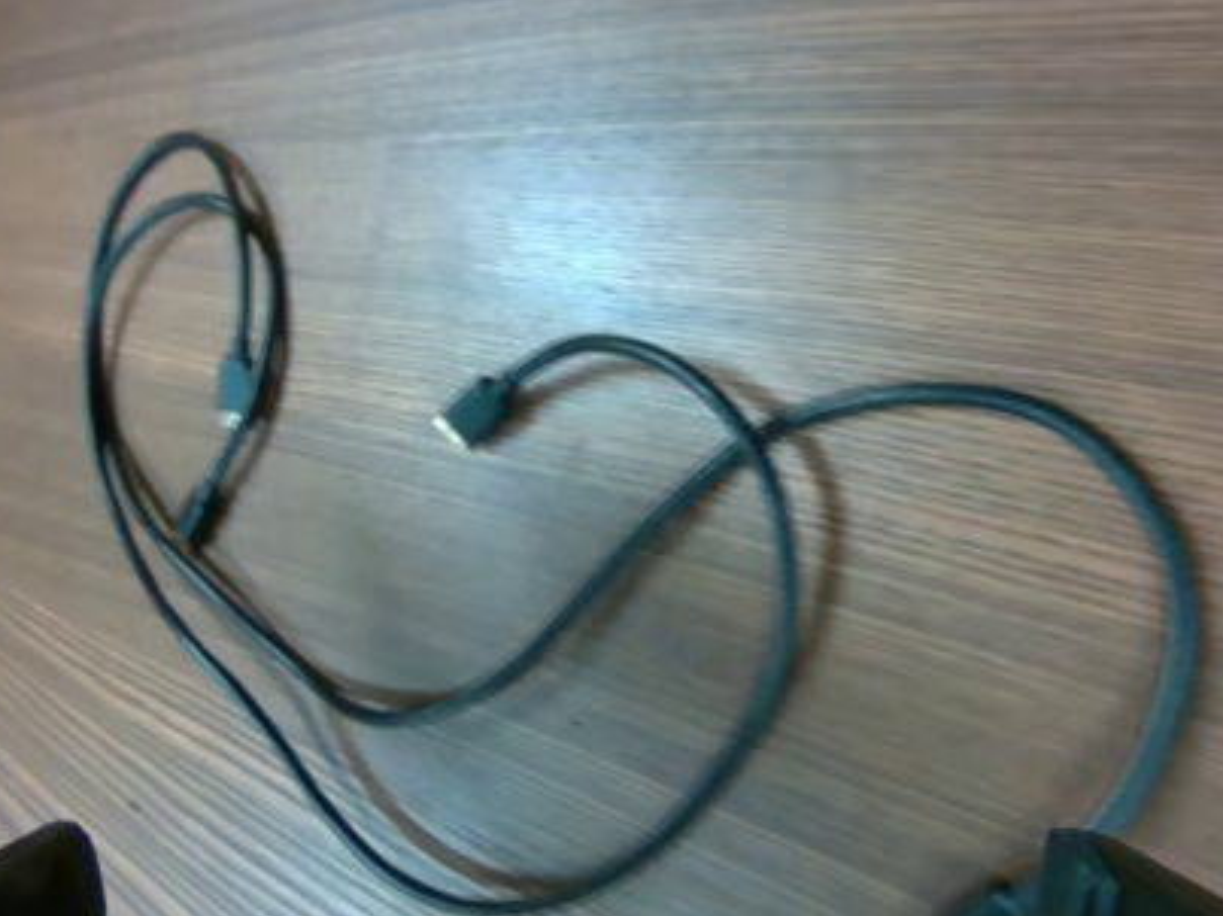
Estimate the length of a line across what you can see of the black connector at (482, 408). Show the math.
True span ≈ 2.7 cm
Endpoints: (450, 441), (508, 383)
Apparent span = √((508 - 450)² + (441 - 383)²) = 82 px
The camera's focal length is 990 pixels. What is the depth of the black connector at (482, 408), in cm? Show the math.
Depth = focal length · true span / apparent span = 990 · 2.7 / 82 = 32.6 cm
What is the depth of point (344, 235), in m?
0.361
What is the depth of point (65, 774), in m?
0.450
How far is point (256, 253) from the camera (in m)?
0.389
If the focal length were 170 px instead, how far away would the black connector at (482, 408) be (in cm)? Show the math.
Depth = focal length · true span / apparent span = 170 · 2.7 / 82 = 5.6 cm
